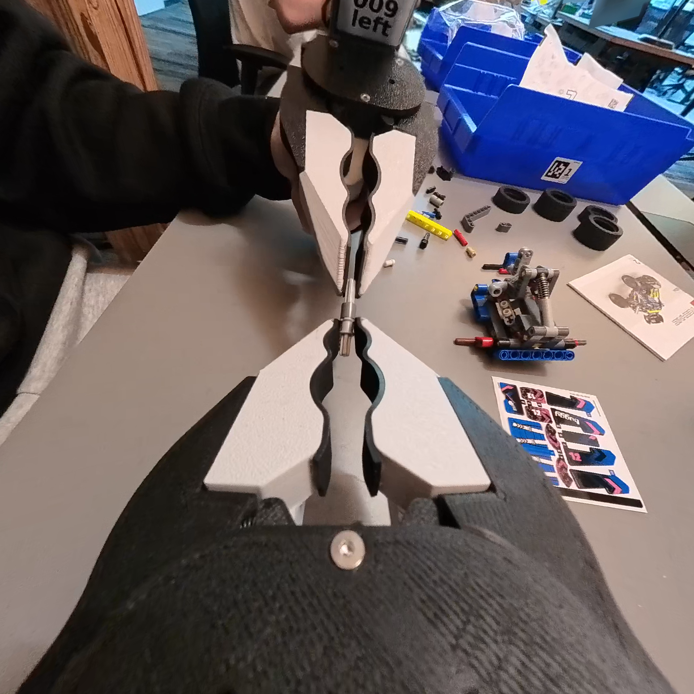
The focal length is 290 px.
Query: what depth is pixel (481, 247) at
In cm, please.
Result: Around 32 centimeters.
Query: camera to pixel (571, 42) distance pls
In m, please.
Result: About 2.50 meters.
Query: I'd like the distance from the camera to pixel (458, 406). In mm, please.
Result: 84 millimeters, roughly.
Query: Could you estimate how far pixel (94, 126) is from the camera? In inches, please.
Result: Depth: 9 inches.
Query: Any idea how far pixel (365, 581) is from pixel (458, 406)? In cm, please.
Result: They're about 5 centimeters apart.
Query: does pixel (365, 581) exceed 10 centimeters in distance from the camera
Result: no
